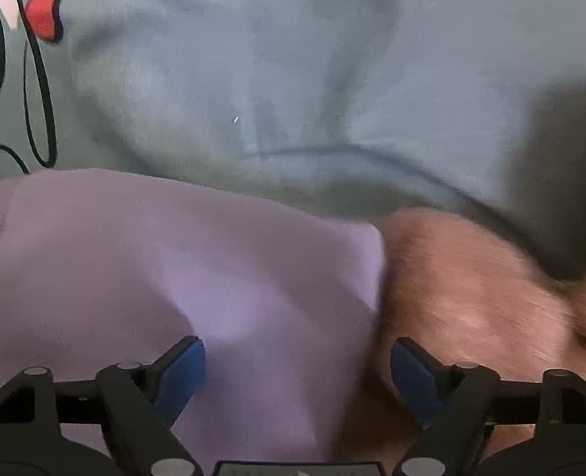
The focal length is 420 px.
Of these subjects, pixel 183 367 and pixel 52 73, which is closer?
pixel 183 367

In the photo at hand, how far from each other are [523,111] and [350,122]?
98 mm

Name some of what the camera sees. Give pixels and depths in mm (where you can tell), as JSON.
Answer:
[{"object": "pinkish-brown fuzzy fabric", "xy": [499, 283], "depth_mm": 158}, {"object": "lilac cloth", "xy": [128, 277]}]

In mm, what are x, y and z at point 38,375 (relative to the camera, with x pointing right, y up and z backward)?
(-58, -31, -81)

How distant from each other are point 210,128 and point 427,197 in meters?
0.133

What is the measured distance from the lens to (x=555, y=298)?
0.158m

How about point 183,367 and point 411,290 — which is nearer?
point 183,367

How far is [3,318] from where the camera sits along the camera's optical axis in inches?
6.18

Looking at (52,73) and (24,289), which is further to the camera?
(52,73)

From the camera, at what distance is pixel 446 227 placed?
0.582 feet

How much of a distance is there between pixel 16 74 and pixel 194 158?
0.563 ft

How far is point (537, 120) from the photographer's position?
0.201m

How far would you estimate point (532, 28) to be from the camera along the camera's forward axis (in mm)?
177

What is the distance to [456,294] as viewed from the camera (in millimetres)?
158

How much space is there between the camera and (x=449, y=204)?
230mm

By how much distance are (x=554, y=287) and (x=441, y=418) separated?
5.12 inches

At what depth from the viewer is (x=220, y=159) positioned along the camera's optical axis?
0.252 metres

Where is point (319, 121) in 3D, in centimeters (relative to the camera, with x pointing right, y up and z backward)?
(1.5, 6.5, -22.9)
